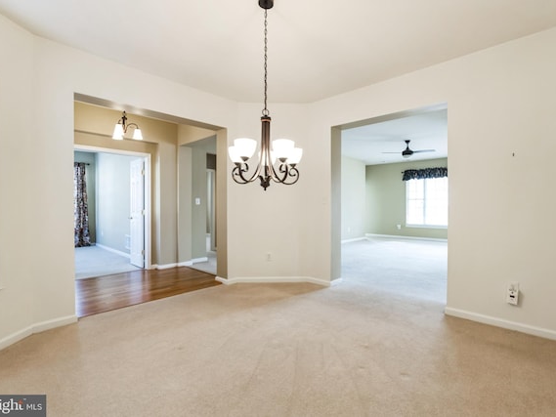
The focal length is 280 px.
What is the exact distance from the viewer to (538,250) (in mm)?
2397

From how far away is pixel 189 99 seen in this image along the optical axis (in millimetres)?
3697

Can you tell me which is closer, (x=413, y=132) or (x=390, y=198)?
(x=413, y=132)

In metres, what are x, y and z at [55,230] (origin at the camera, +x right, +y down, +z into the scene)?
(-2.08, 0.21, 2.77)

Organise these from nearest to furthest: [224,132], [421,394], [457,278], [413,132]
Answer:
[421,394] < [457,278] < [224,132] < [413,132]

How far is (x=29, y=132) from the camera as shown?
259 cm

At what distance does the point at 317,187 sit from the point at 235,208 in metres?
1.24

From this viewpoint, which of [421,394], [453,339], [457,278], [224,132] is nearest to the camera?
[421,394]

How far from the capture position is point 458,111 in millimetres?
2819

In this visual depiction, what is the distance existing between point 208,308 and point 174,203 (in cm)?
271

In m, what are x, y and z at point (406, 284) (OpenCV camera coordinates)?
(1.84, 1.09, 3.99)

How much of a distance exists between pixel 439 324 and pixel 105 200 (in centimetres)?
801

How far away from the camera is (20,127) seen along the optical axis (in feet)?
8.23

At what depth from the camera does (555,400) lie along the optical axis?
1.59 m

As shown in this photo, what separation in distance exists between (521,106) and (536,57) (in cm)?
42

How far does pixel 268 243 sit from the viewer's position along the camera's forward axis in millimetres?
4254

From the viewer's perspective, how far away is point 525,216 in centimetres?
246

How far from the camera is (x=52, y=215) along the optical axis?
2748 mm

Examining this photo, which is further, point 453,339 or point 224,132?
point 224,132

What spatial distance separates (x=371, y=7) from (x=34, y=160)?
3112 millimetres

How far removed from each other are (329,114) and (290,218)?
1582mm

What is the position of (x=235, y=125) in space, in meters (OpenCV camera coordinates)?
(-0.61, -1.22, 4.21)

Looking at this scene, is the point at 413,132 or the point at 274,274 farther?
the point at 413,132
